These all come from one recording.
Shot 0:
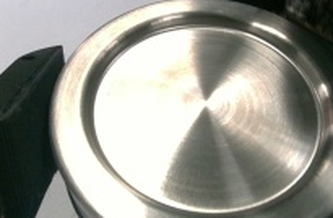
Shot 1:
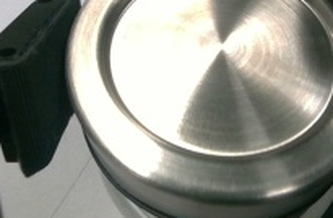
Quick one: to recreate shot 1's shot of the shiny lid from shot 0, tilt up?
no
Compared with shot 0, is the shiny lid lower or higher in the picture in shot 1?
higher
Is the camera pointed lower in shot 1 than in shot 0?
yes
